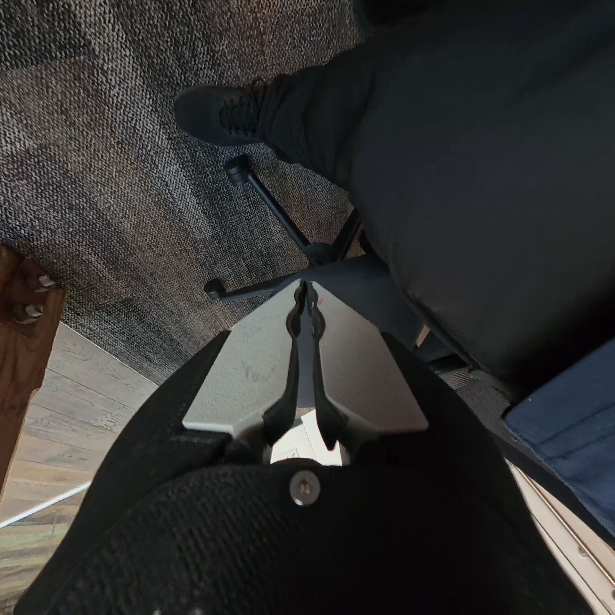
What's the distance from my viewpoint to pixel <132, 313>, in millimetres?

845 mm

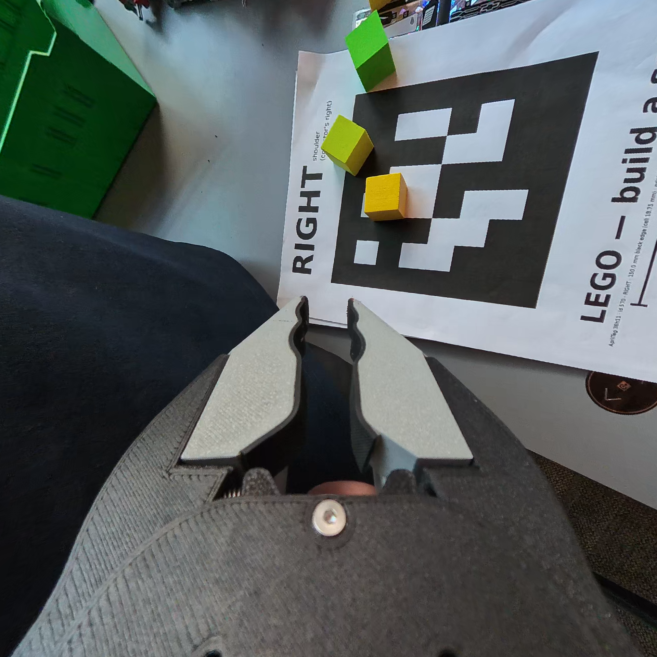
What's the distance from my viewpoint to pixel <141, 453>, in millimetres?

64 mm

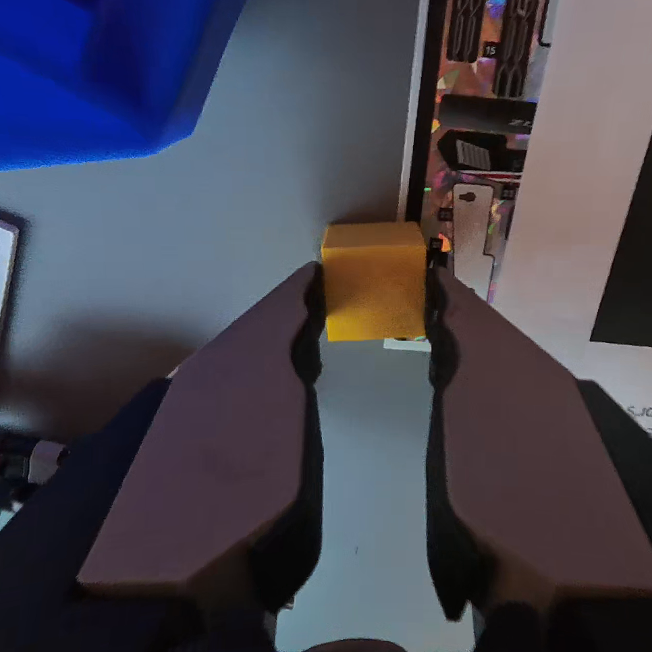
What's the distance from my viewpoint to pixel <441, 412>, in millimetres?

87 mm

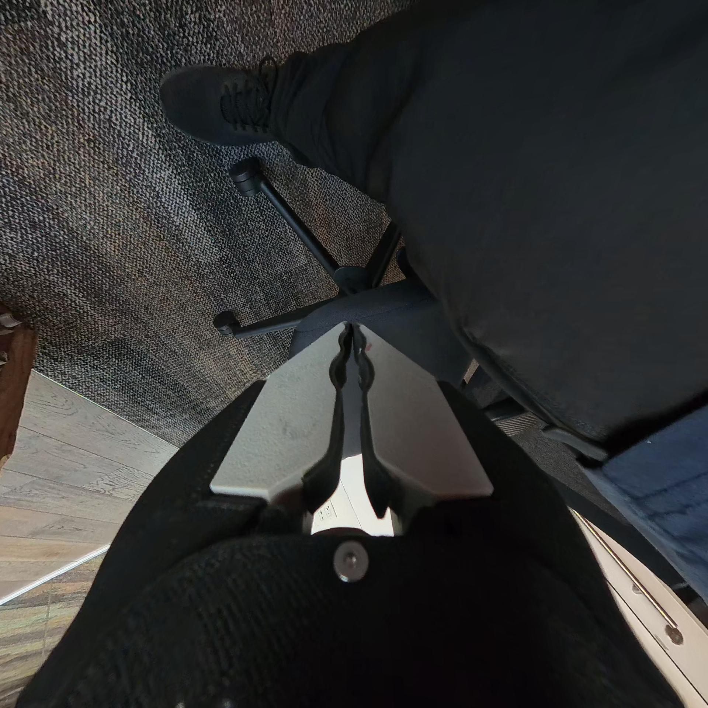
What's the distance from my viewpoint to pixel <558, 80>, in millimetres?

154 mm

